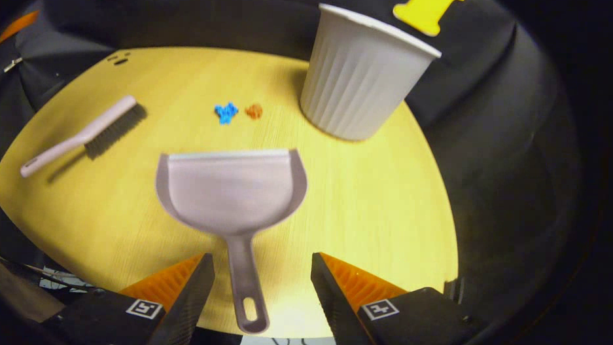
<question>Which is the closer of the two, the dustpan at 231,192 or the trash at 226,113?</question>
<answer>the dustpan</answer>
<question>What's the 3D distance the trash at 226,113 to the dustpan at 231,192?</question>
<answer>0.178 meters</answer>
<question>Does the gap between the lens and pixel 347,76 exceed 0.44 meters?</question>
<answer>no</answer>
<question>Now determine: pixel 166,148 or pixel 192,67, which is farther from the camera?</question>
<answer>pixel 192,67</answer>
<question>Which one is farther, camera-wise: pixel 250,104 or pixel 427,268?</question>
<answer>pixel 250,104</answer>
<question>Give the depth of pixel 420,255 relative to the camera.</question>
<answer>0.293 meters</answer>
